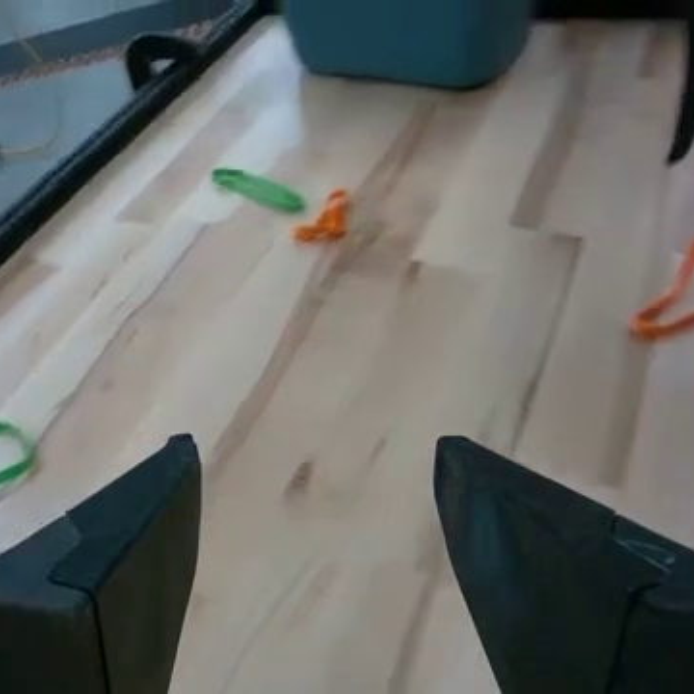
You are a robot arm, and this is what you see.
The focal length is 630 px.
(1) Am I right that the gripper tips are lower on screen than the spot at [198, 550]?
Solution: no
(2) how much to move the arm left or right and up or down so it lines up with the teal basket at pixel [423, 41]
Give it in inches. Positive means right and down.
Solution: [4.2, -4.5]
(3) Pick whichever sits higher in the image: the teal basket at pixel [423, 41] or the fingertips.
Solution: the teal basket at pixel [423, 41]
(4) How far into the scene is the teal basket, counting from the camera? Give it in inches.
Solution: 18.0
